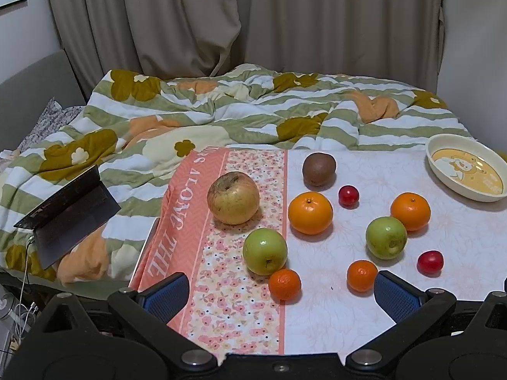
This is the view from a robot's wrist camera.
Estimate the width of the green apple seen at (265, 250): is it above 8 centimeters?
nope
To drag the green apple across to the plate seen at (463, 164), does it go up or down in the image?
up
Assuming the camera doesn't move, which way should the plate seen at (463, 164) be pushed sideways so it sits in the horizontal centre of the image?
left
